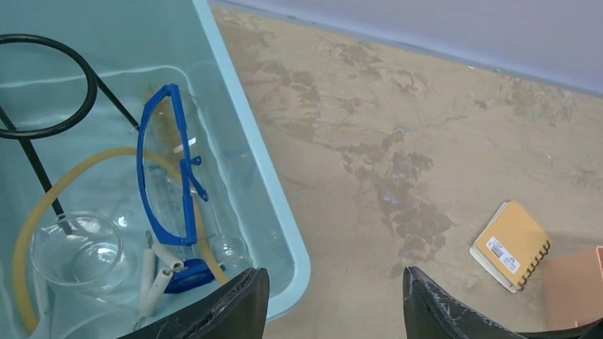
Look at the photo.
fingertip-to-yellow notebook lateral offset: Right: 20.9 cm
